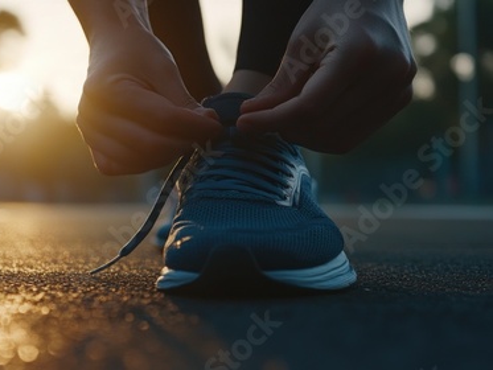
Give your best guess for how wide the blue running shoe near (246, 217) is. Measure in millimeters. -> About 94 mm.
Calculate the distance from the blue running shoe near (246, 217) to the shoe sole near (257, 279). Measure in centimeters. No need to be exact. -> About 6 cm.
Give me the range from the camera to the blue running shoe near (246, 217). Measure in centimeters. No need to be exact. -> About 68 cm.
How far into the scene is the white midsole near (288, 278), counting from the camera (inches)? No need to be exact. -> About 25 in.
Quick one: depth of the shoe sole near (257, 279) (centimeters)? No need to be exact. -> About 63 cm.
